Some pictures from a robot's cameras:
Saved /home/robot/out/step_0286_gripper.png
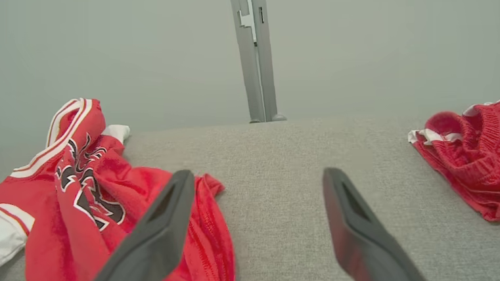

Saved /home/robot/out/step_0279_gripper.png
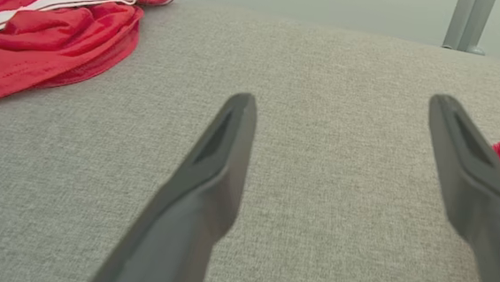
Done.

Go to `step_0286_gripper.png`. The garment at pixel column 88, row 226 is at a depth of 0.249 m.
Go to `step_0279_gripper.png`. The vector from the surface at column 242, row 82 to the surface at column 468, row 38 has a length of 0.612 m.
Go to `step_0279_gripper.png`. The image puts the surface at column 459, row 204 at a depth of 0.080 m.
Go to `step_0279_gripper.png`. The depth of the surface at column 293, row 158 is 0.284 m.
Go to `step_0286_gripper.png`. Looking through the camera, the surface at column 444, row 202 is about 0.281 m away.
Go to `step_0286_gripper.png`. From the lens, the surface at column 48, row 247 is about 0.270 m away.
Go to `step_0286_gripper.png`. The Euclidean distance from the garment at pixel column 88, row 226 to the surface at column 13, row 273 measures 0.101 m.
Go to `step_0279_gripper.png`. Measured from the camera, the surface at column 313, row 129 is 0.307 m away.
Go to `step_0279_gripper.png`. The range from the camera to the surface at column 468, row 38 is 0.764 m.
